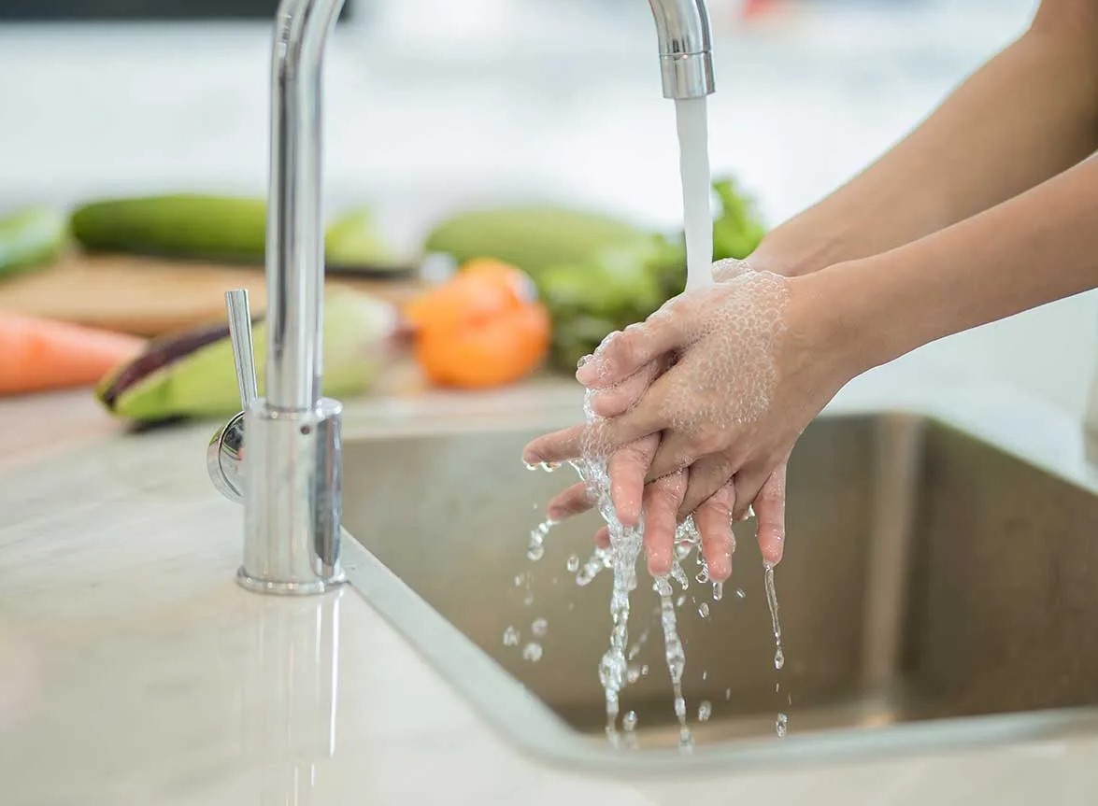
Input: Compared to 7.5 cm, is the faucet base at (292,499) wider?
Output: No
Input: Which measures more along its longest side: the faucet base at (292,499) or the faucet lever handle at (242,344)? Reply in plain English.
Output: In real life, the faucet base.
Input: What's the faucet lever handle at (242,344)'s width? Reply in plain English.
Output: I'd estimate 0.9 cm.
